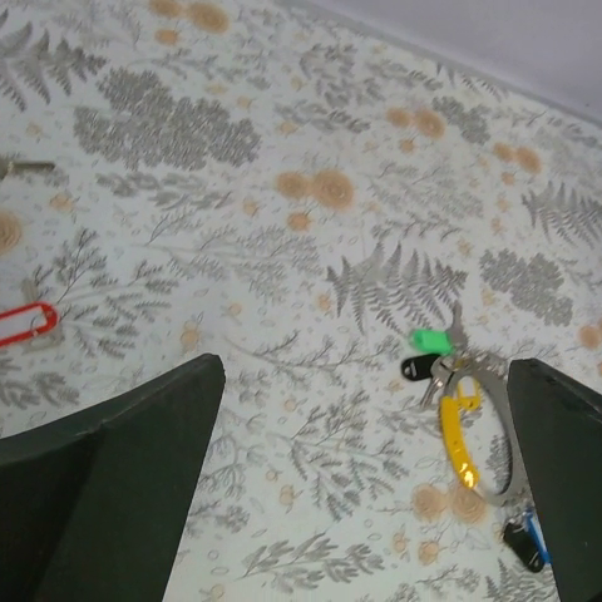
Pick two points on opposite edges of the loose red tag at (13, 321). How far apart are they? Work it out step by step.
Physical size ≈ 2.4 cm
Opposite edges: (9, 309), (20, 342)
Size in pixels = √((20 − 9)² + (342 − 309)²) = 35 px
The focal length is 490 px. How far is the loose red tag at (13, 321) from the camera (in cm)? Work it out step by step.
Depth = focal length × physical size ÷ size in pixels = 490 × 2.4 ÷ 35 = 33.6 cm
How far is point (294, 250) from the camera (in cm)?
43.9
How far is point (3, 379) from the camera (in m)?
0.315
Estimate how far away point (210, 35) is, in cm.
48.5
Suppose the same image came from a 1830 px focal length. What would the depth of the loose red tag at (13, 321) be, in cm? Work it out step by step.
Depth = focal length × physical size ÷ size in pixels = 1830 × 2.4 ÷ 35 = 125.5 cm
